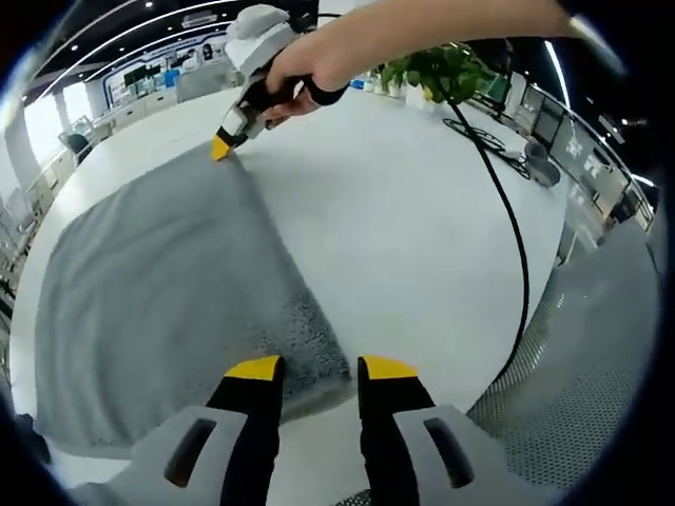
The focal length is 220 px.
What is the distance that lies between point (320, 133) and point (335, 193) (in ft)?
0.592

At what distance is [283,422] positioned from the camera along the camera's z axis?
10.1cm

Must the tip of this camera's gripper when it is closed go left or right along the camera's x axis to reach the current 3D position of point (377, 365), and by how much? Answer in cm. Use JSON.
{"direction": "right", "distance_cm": 2.6}

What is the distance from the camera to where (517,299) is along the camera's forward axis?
0.163 m

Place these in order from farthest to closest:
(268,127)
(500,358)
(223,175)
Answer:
(223,175)
(268,127)
(500,358)

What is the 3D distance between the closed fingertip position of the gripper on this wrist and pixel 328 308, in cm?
2.9

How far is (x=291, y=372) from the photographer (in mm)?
119

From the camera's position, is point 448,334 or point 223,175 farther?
point 223,175

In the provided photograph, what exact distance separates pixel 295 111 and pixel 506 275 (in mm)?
282

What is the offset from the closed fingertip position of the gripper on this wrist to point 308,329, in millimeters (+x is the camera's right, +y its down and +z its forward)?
(-10, -4, 13)

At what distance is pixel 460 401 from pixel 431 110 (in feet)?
2.655

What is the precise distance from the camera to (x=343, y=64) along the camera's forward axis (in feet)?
0.399

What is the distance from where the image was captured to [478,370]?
12.3 cm

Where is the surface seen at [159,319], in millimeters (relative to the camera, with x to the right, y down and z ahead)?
(-127, 47, 128)

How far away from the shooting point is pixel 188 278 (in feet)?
0.500

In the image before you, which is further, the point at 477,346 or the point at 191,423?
the point at 477,346

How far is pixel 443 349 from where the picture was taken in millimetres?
134

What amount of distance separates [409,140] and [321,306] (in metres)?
0.362

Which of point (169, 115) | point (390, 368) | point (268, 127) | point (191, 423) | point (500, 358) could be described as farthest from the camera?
point (169, 115)

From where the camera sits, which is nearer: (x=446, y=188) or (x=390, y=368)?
(x=390, y=368)

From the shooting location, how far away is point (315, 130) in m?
0.346

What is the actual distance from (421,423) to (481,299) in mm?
151

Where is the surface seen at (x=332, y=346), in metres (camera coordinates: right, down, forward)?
(0.002, 0.055, 0.131)

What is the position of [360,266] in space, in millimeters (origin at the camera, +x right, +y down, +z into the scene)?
(24, 7, 173)

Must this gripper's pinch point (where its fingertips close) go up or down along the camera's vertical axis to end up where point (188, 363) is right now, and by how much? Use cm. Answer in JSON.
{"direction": "down", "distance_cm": 1.9}

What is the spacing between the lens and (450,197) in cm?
25.0

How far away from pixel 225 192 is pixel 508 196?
43.9 cm
